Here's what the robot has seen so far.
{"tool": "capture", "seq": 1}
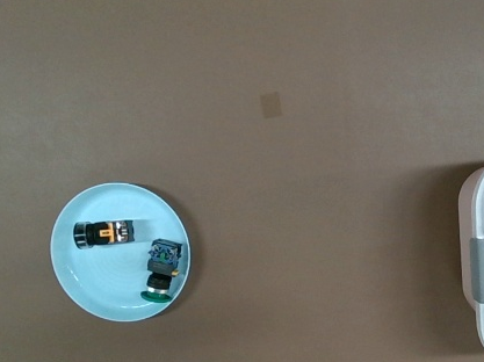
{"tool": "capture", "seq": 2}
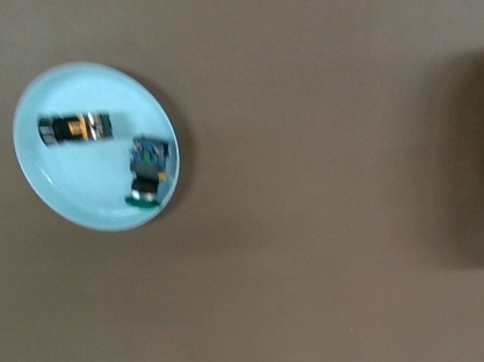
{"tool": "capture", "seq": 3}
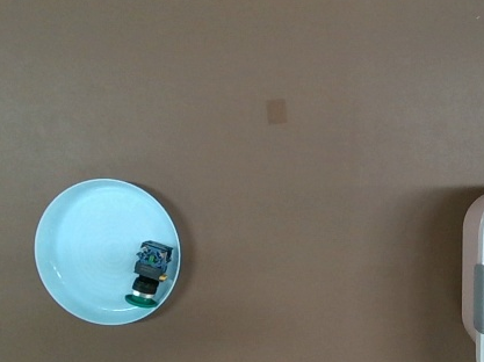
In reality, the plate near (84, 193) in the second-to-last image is one hundred eighty-nine millimetres wide.
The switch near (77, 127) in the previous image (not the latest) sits four hundred sixty-nine millimetres from the camera.
